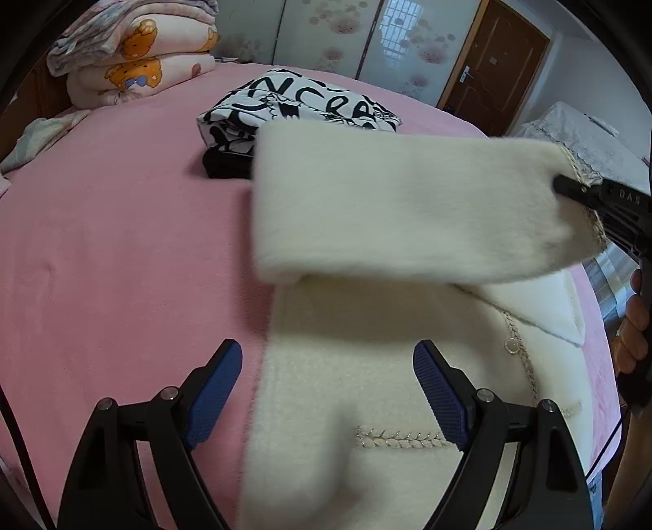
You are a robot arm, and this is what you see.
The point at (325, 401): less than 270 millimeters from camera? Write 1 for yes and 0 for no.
1

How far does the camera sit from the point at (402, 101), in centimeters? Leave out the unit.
95.0

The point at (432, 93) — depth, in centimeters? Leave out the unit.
152.0

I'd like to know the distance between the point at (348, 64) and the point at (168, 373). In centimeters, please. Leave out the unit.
217.5

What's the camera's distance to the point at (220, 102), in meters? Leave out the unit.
0.283

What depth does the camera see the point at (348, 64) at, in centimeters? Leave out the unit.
143.7

